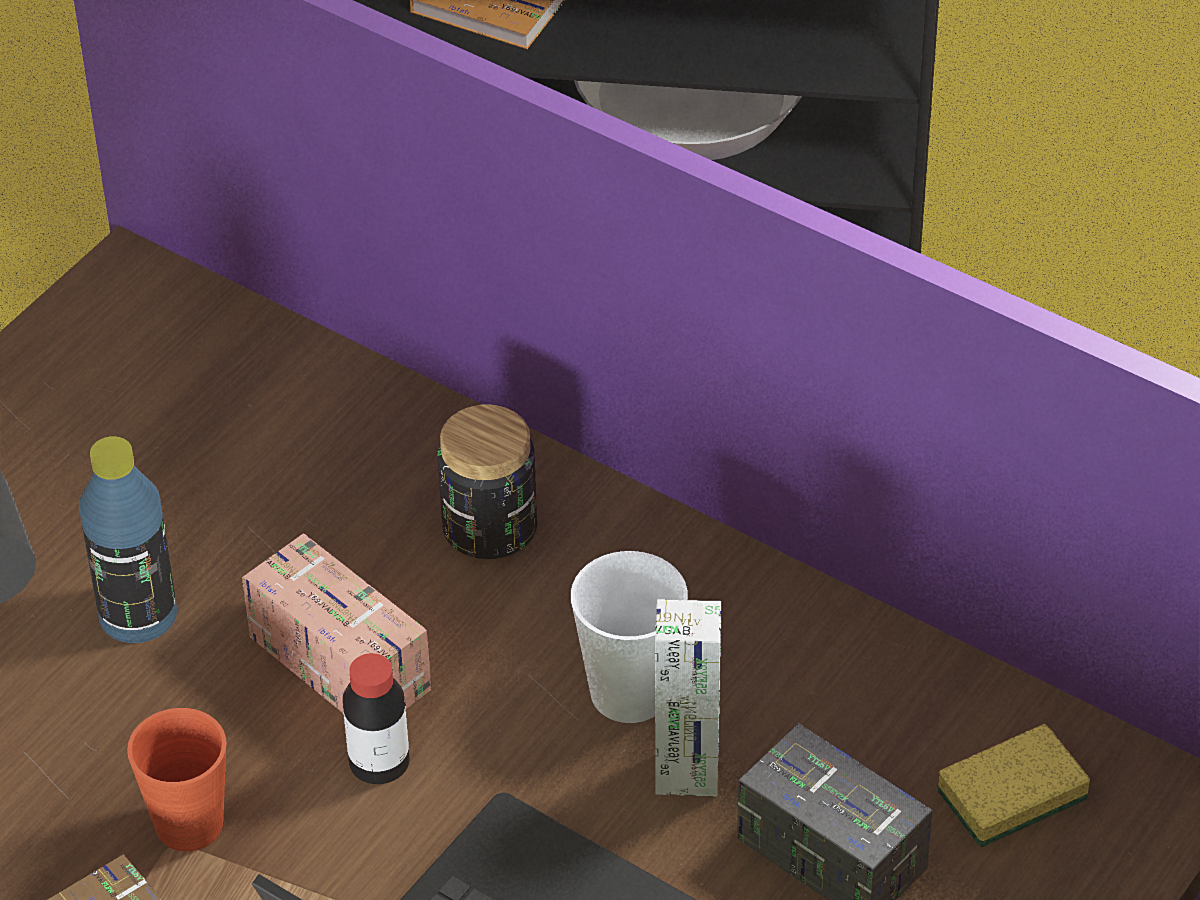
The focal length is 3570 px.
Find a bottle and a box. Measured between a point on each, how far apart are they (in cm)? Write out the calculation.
Bottle: pixel (375, 721), depth: about 250.2 cm
Box: pixel (687, 697), depth: about 246.1 cm
Offset across the image: about 21.9 cm
Depth offset = 250.2 - 246.1 = 4.1 cm
Total distance = sqrt(offset across the image^2 + depth offset^2) = sqrt(21.9^2 + 4.1^2) = 22.3 cm
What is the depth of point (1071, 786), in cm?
251.5
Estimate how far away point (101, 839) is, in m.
2.524
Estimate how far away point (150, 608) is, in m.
2.624
